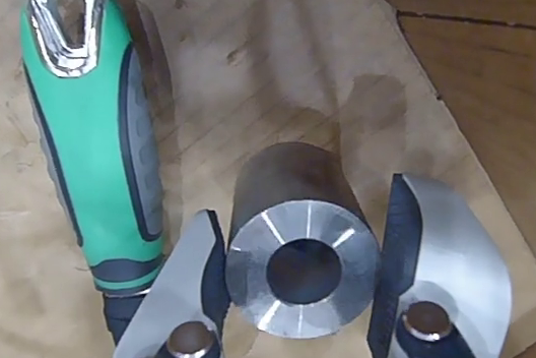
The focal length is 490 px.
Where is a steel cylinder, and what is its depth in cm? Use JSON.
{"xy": [299, 267], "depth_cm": 10.9}
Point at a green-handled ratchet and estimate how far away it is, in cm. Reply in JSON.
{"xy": [99, 146], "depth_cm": 12.6}
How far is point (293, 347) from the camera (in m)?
0.194
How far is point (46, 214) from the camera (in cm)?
16.1
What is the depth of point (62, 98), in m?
0.120
